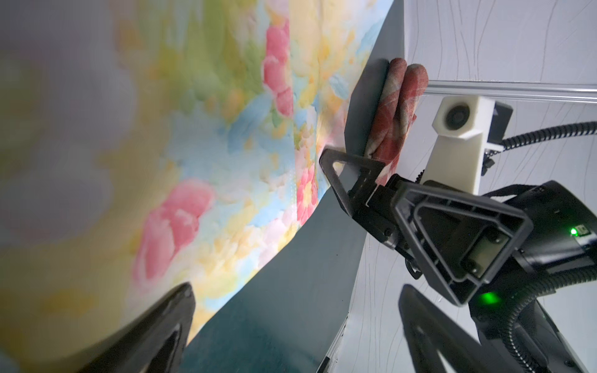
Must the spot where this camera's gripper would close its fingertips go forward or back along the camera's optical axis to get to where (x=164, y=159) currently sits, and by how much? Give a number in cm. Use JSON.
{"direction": "back", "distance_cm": 1.9}

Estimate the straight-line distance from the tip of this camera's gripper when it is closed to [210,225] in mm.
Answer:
51

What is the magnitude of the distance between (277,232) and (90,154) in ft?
0.373

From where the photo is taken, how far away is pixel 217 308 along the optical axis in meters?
0.123

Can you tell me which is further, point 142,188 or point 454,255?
point 454,255

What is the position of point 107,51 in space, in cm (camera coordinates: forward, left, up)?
(5.7, 5.1, 3.3)

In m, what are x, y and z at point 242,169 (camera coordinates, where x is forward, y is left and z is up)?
(0.109, 0.028, 0.006)

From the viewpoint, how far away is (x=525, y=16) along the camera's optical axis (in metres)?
0.374

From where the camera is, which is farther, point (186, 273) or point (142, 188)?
point (186, 273)

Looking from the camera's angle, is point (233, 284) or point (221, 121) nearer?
point (221, 121)

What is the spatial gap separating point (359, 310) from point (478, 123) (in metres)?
0.655

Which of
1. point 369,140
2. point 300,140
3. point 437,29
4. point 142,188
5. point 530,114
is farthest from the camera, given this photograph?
point 530,114

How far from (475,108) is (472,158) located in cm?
3.6

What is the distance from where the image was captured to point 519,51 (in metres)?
0.442

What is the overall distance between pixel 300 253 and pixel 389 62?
35.0 centimetres

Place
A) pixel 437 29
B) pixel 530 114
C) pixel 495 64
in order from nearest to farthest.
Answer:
pixel 437 29, pixel 495 64, pixel 530 114

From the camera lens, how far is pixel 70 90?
0.053 m

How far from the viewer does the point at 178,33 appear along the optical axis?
70mm

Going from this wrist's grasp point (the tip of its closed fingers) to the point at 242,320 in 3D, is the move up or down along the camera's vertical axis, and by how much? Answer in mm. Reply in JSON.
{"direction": "down", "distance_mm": 44}

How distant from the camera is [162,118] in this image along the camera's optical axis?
7.2cm

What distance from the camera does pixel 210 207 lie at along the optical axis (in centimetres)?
9.7

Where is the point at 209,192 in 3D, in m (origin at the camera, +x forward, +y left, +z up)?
(0.095, 0.039, -0.005)

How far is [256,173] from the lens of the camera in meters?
0.118

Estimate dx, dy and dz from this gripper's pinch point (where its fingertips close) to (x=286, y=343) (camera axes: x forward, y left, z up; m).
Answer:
(0.141, 0.012, -0.122)

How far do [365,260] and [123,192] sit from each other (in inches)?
27.26

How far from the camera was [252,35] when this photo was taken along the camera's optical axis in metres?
0.094

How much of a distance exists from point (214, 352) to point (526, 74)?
77.0 centimetres
